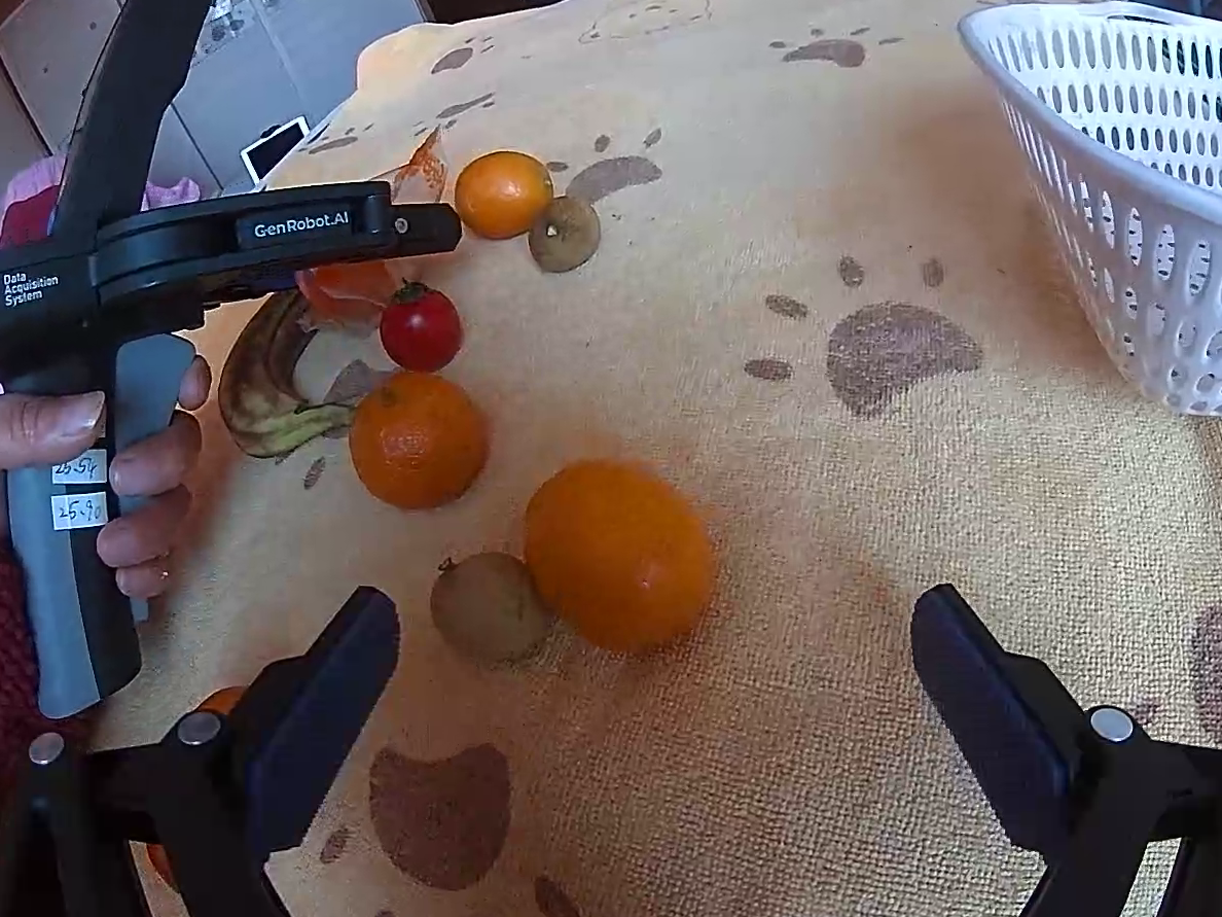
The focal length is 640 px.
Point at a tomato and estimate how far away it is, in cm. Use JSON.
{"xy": [419, 323], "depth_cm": 20.9}
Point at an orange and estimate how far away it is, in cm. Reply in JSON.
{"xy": [618, 556], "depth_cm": 12.3}
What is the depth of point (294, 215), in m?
0.144
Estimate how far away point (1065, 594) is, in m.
0.115
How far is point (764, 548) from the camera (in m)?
0.145
